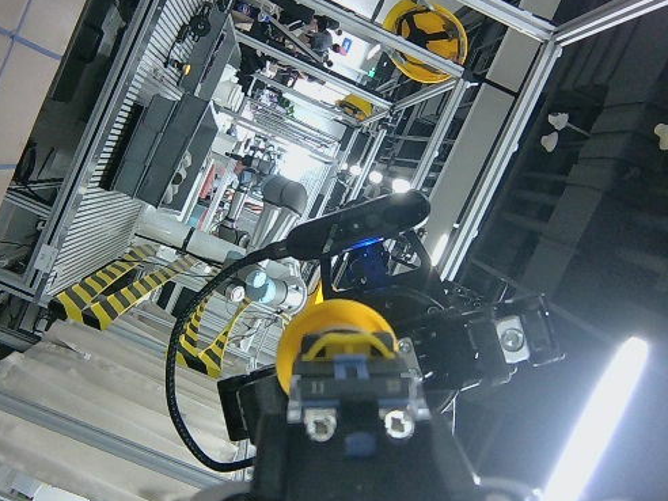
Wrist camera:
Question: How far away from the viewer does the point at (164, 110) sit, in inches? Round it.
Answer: About 82 in from the camera.

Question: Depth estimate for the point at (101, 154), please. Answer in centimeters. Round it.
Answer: It's roughly 188 cm from the lens.

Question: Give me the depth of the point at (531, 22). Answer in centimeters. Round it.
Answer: About 128 cm.

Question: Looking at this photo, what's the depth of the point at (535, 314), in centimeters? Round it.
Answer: The camera is 26 cm from the point at (535, 314).

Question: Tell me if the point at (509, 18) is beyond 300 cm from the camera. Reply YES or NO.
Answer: NO.

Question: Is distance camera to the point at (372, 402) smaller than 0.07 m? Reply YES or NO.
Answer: NO.

